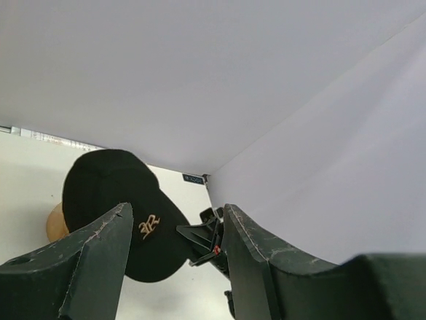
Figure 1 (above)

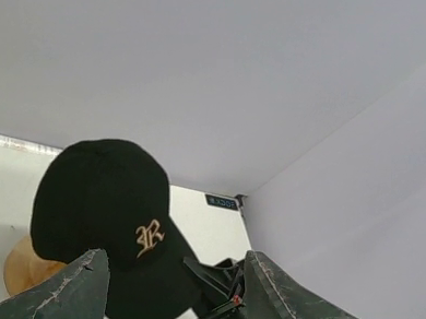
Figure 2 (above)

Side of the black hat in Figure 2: left.
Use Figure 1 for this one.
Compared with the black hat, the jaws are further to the right in the image.
